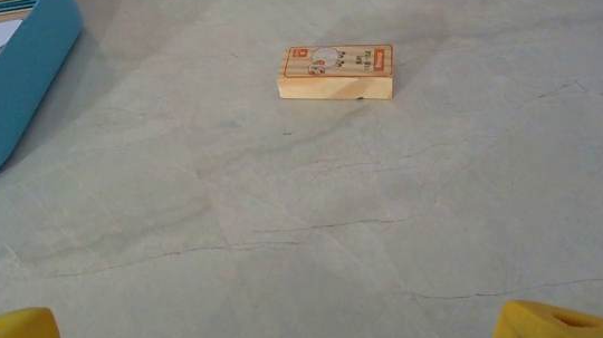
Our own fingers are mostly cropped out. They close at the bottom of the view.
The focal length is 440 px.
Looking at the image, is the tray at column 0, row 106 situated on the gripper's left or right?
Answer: Left, as far as I can tell.
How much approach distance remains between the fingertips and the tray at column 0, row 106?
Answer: Close to 6.3 in.
